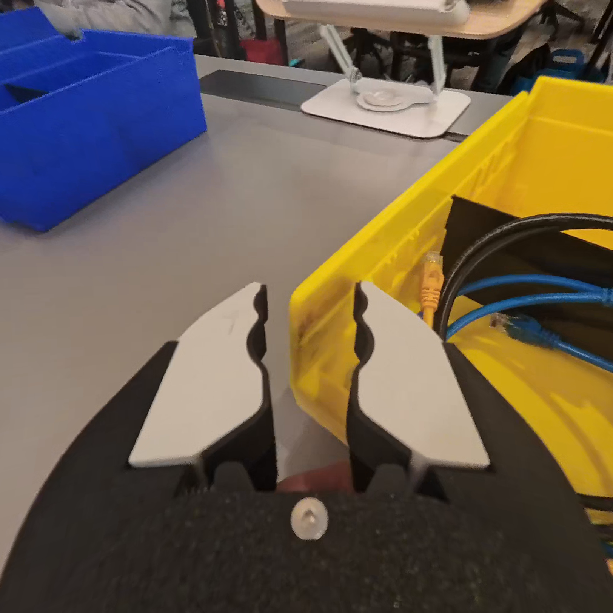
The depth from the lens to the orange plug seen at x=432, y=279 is 0.169 metres.
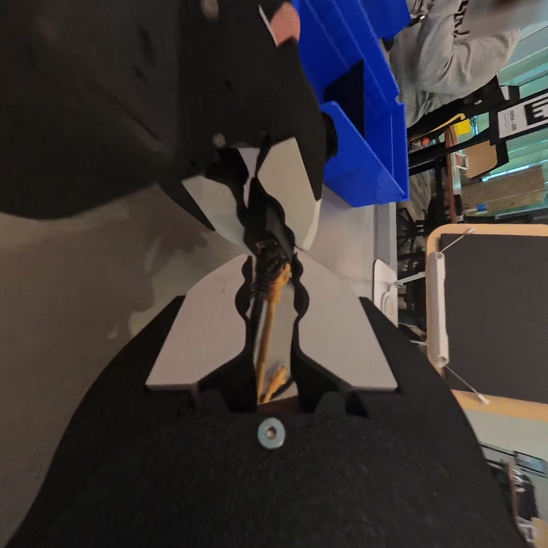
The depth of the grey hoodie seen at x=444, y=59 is 0.877 metres.
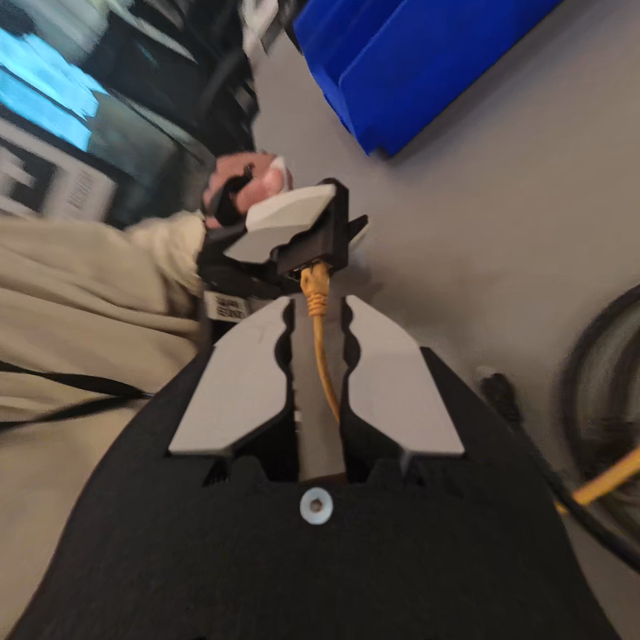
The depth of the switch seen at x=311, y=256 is 0.153 metres.
